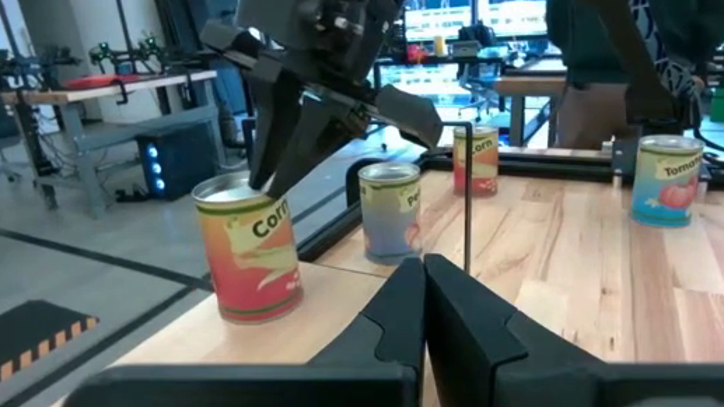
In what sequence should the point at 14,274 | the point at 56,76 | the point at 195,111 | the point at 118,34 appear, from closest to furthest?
1. the point at 14,274
2. the point at 56,76
3. the point at 195,111
4. the point at 118,34

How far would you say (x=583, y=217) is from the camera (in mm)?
578

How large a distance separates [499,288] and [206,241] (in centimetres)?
27.7

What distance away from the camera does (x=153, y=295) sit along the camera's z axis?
6.605 ft

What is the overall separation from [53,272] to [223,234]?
246.1cm

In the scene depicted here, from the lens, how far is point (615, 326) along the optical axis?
374mm

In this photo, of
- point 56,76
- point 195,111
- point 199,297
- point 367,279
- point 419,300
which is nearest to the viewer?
point 419,300

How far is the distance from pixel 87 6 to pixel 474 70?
3.633 metres

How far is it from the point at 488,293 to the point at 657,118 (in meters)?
0.675

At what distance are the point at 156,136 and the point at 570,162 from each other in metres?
2.956

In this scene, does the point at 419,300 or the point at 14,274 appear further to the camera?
the point at 14,274

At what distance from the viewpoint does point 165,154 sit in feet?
10.407

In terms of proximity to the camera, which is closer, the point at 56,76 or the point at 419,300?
the point at 419,300

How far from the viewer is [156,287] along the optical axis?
2080 millimetres

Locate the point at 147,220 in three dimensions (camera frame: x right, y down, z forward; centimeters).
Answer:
(-135.4, 10.6, 291.3)

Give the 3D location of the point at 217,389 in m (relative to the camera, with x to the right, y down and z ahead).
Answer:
(-0.011, 0.015, 0.036)

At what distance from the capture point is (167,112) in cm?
381.0

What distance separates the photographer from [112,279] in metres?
2.184

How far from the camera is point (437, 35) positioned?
4.109 m

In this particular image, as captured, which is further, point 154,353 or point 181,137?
point 181,137

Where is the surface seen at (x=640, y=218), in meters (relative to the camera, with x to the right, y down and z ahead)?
(0.349, 0.019, 0.553)

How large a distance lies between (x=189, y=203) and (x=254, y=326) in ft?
9.861

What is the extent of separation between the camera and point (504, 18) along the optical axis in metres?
4.124
